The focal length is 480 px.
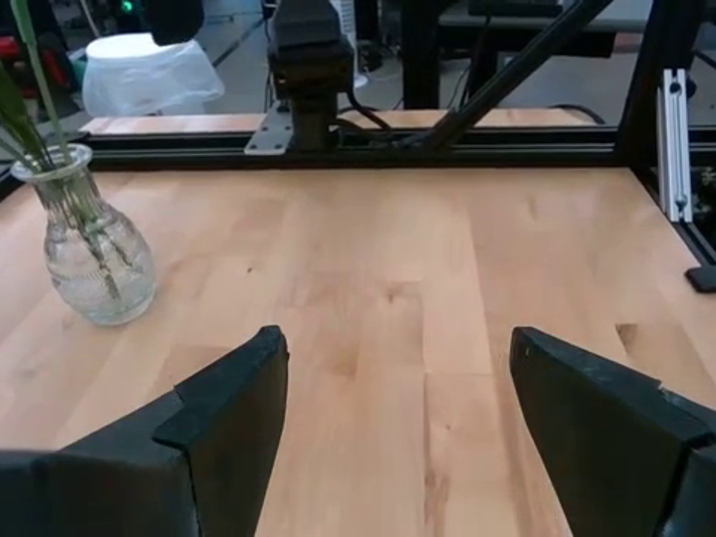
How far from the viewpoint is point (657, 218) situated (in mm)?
468

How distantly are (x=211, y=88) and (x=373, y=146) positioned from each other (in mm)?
1973

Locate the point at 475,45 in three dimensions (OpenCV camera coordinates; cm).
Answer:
(21.6, -41.2, 89.4)

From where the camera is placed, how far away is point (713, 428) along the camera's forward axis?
62mm

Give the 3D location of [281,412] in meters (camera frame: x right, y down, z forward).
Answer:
(-0.015, 0.029, 0.097)

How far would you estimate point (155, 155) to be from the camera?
1.988 ft

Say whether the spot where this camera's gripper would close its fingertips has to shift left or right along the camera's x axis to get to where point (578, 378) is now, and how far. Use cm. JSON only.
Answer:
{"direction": "right", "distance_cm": 2.7}

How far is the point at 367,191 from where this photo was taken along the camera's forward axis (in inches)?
21.34

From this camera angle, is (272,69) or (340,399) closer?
(340,399)

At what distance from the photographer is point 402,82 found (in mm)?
988

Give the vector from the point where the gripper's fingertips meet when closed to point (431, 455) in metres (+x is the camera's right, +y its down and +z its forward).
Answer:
(0.034, 0.091, 0.176)

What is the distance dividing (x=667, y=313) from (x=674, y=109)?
0.24 m

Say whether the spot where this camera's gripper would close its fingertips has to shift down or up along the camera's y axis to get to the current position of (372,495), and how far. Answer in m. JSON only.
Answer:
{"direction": "down", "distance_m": 0.107}

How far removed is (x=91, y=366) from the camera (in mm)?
359

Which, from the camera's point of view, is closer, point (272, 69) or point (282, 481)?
point (282, 481)

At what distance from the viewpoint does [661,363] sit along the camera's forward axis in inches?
12.94

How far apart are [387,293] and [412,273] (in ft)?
0.11

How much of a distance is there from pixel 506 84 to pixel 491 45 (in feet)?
1.49

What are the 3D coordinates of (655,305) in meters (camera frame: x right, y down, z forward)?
(0.231, 0.028, 0.373)

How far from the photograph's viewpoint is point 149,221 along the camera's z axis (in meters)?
0.52

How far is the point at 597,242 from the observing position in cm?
44.3

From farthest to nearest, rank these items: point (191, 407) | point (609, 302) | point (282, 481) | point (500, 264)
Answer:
point (500, 264) → point (609, 302) → point (282, 481) → point (191, 407)

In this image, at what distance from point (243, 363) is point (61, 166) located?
31.6cm

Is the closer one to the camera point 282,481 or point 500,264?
point 282,481

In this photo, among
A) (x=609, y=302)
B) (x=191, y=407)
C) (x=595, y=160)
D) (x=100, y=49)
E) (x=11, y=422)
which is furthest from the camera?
(x=100, y=49)

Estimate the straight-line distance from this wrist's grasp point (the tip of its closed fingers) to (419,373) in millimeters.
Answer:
234

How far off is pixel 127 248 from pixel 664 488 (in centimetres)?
38.4
